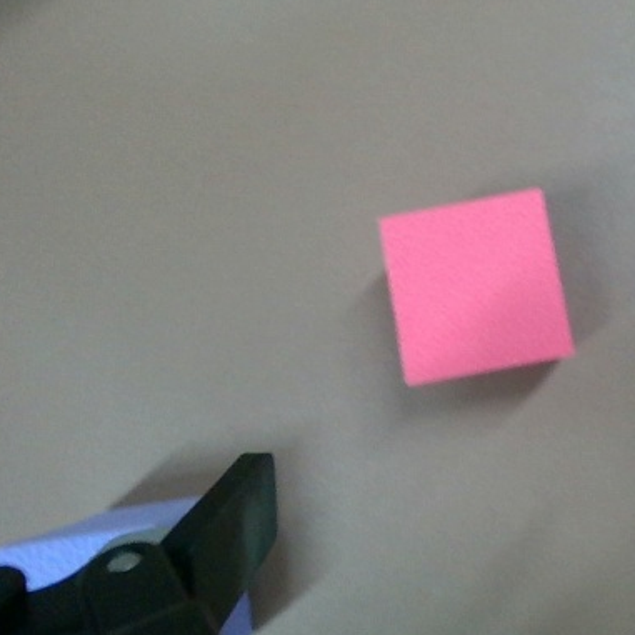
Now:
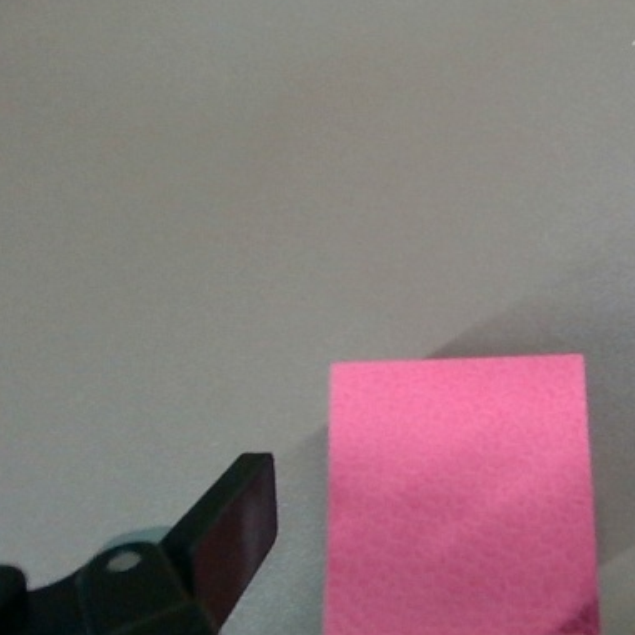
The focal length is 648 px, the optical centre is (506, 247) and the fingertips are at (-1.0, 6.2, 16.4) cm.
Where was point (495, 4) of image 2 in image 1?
out of view
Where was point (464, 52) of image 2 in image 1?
out of view
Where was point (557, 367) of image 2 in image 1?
[521, 200]
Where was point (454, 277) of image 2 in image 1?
[446, 161]
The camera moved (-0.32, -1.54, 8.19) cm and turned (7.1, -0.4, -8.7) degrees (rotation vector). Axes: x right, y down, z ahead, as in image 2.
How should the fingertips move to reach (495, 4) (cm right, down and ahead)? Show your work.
Match in image 1: out of view, so can't triangulate
Depth by eye ~ 24.6 cm
Right of the camera = (x - centre x) * depth / focal length = (495 - 506) * 24.6 / 648 = -0.4 cm
Down from the camera = (y - centre y) * depth / focal length = (4 - 247) * 24.6 / 648 = -9.2 cm
From the fingertips = (right, down, depth) - fingertips = (-0.4, -9.2, 24.6) - (-1.0, 6.2, 16.4) = (0.6, -15.4, 8.2) cm
If I closed now, would that point be between the fingertips? no
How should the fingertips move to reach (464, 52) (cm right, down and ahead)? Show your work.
Match in image 1: out of view, so can't triangulate
Depth by eye ~ 24.0 cm
Right of the camera = (x - centre x) * depth / focal length = (464 - 506) * 24.0 / 648 = -1.6 cm
Down from the camera = (y - centre y) * depth / focal length = (52 - 247) * 24.0 / 648 = -7.2 cm
From the fingertips = (right, down, depth) - fingertips = (-1.6, -7.2, 24.0) - (-1.0, 6.2, 16.4) = (-0.6, -13.4, 7.6) cm
If I closed now, would that point be between the fingertips? no
